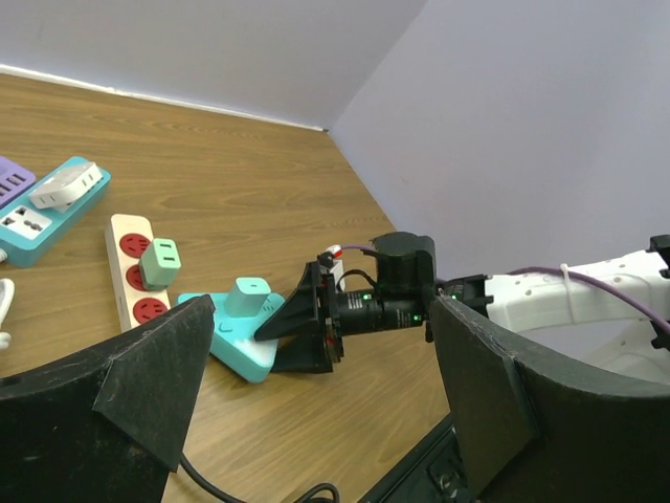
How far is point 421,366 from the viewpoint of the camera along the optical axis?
28.28 inches

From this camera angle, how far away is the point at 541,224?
82.7 cm

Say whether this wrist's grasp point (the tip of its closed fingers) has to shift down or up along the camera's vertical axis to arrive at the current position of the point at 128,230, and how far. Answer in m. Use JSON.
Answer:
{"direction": "up", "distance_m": 0.048}

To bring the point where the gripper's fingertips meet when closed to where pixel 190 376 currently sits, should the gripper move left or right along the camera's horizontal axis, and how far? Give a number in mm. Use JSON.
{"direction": "left", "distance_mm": 40}

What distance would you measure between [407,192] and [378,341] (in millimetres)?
450

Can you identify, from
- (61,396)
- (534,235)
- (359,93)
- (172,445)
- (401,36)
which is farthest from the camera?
(359,93)

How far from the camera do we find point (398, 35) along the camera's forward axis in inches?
38.25

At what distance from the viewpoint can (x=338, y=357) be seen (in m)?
0.517

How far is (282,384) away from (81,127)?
0.441 metres

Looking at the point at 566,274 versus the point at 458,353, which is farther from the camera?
the point at 566,274

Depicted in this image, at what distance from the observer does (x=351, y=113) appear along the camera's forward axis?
3.619 ft

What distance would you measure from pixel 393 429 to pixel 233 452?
252mm

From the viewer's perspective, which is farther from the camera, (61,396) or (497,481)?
(497,481)

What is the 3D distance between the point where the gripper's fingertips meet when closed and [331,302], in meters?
0.348

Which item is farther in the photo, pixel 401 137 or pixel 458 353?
pixel 401 137

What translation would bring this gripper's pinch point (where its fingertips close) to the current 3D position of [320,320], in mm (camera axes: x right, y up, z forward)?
(-14, -58, 336)

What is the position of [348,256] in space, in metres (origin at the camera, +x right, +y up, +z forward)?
(0.019, 0.002, 0.777)

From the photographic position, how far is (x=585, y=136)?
2.507 ft

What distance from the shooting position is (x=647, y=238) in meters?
0.716

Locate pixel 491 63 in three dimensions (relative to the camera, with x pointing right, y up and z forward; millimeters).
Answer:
(325, 411, 861)

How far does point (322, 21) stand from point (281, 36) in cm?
9.5

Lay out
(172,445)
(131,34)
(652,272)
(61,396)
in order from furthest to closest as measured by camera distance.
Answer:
(131,34) > (652,272) > (172,445) > (61,396)

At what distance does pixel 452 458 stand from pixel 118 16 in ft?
2.714

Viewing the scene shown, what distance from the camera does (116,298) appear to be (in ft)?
1.444

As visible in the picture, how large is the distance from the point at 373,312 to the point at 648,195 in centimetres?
57.1

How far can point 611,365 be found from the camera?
1.555 feet

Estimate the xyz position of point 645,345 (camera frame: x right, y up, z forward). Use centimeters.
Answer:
(33.6, -9.6, 44.3)
